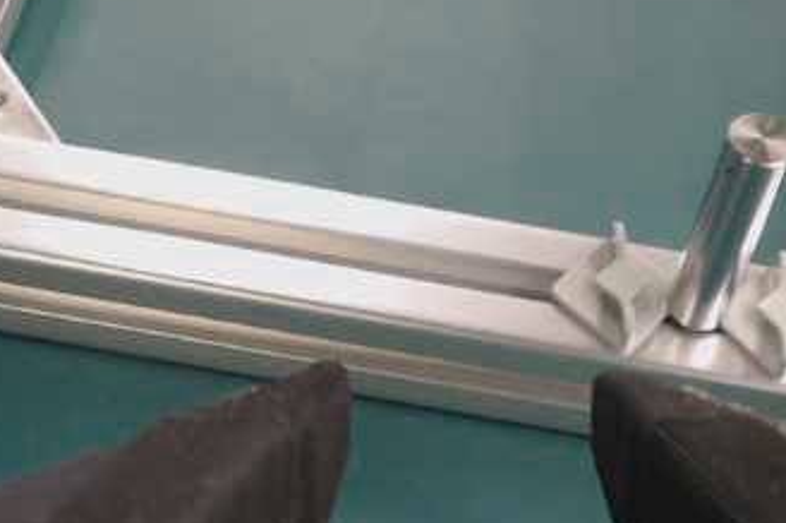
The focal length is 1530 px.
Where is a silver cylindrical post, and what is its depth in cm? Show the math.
Pixel: (760, 142)
Edge pixels: (699, 209), (761, 235)
Apparent span = √((761 − 699)² + (235 − 209)²) = 67 px
Real span ≈ 1.2 cm
Distance = focal length × real span / apparent span = 1530 × 1.2 / 67 = 27.4 cm
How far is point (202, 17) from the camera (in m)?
0.377
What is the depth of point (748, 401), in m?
0.304
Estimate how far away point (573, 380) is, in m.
0.309
